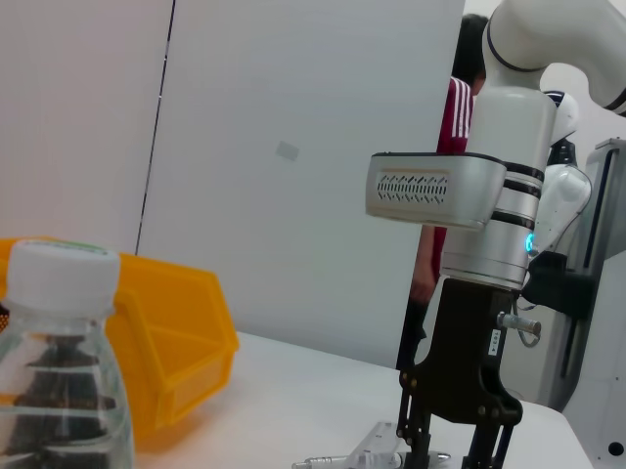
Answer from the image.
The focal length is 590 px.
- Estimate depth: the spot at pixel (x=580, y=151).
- ~219.9 cm
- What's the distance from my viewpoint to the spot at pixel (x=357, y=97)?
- ~81.2 cm
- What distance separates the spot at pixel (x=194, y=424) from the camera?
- ~50.4 cm
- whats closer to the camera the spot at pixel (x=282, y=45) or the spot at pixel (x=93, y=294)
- the spot at pixel (x=93, y=294)
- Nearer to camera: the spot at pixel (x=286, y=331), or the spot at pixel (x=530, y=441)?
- the spot at pixel (x=530, y=441)
